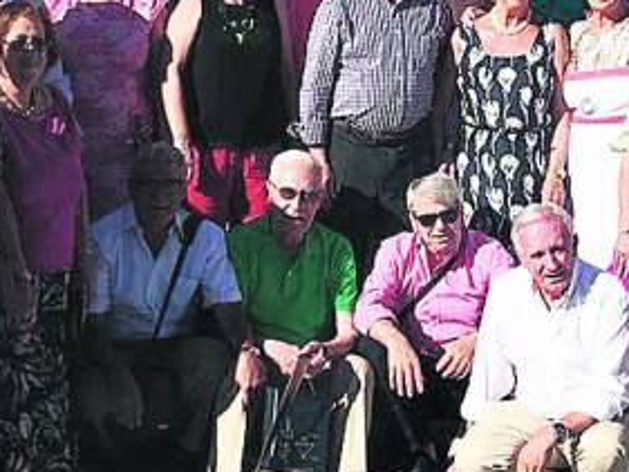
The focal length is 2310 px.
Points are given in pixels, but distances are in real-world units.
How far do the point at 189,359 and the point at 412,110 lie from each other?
3.55 feet

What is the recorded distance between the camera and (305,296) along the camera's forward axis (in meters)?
6.73

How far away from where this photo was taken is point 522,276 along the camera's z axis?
6504 millimetres

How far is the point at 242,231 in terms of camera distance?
677 cm

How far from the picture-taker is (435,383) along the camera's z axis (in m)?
6.85

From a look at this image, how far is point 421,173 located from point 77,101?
3.61ft

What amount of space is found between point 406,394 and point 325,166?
74cm

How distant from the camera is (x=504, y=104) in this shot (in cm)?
701

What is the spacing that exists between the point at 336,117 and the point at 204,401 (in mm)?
1022

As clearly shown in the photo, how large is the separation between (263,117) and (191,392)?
38.5 inches

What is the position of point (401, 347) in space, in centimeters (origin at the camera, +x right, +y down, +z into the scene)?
(25, 32, 666)

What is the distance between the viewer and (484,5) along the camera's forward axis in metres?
7.42

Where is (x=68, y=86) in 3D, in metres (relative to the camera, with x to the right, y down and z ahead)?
(-0.70, -0.43, 6.63)

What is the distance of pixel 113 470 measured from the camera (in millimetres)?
6876

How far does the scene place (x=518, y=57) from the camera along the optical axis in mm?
7023

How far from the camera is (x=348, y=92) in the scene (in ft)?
23.0

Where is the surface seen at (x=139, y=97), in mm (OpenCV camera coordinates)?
(-518, -414, 6924)

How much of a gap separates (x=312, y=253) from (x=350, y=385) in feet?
1.38
